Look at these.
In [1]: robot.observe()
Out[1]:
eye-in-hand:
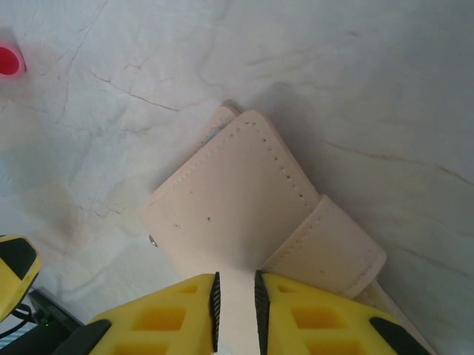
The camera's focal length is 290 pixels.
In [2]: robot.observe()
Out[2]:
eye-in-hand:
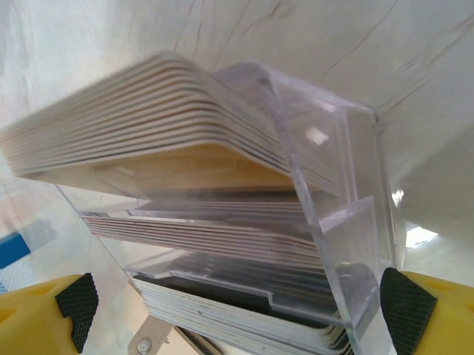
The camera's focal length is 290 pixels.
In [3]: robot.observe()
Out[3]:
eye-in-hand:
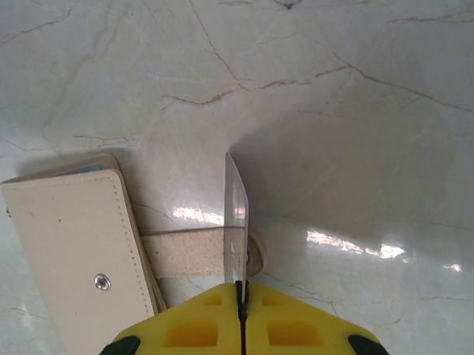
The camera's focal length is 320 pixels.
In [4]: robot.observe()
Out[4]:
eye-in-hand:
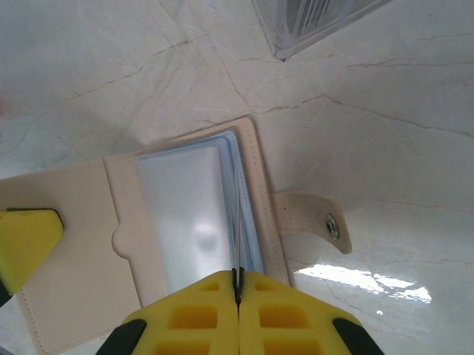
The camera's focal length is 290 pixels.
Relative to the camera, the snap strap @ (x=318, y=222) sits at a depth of 144mm.
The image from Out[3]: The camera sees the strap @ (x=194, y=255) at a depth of 140mm.
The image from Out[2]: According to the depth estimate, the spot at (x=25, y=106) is 231mm from the camera.
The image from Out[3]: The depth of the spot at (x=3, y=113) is 161mm.
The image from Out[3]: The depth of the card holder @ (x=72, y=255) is 148mm.
